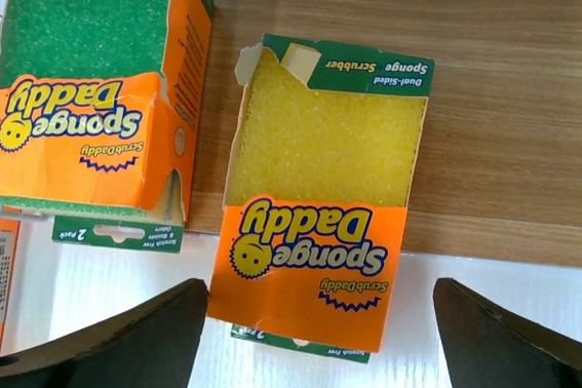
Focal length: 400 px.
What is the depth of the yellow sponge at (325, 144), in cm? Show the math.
Real size ~ 6.7 cm
Edge pixels: (242, 125), (413, 166)
Size in pixels = sqrt((413 - 242)**2 + (166 - 125)**2) = 176 px
Depth = focal length * real size / size in pixels = 400 * 6.7 / 176 = 15.2 cm
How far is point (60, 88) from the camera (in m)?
0.158
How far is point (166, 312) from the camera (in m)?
0.111
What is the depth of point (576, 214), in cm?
19.5
